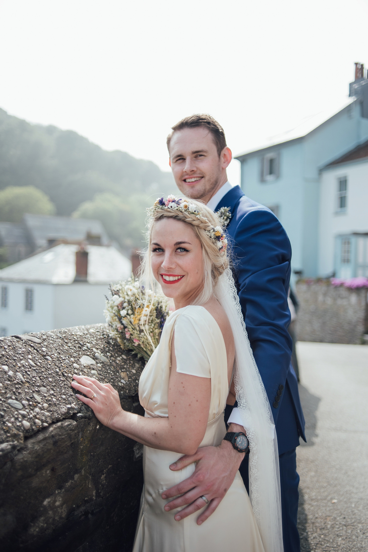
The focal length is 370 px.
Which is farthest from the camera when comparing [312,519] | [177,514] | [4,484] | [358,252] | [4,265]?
[4,265]

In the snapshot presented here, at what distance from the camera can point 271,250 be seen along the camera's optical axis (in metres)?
2.08

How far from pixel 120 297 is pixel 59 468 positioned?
1.08 meters

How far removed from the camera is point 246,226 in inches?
86.0

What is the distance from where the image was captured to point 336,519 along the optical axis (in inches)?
104

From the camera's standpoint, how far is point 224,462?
174 centimetres

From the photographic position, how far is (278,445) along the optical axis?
2.05m

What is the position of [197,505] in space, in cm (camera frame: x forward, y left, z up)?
(165, -6, -103)

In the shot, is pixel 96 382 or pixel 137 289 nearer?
pixel 96 382

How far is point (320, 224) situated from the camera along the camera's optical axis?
1955 centimetres

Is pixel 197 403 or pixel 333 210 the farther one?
pixel 333 210

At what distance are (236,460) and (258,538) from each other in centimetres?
38

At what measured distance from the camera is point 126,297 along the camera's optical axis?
239cm

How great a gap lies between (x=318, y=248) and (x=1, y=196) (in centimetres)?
7101

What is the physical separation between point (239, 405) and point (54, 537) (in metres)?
1.00

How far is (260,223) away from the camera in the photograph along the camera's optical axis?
85.0 inches

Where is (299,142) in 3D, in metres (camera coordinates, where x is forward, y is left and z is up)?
(19.11, -5.97, 6.91)

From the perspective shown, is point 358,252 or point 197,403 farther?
point 358,252

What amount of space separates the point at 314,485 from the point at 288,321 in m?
2.00

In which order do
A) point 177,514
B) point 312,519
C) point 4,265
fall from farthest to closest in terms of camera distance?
point 4,265 → point 312,519 → point 177,514

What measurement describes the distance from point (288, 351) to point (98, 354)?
106cm

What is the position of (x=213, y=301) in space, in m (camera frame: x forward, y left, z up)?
(1.89, -0.15, -0.13)

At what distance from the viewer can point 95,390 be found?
1.80 meters
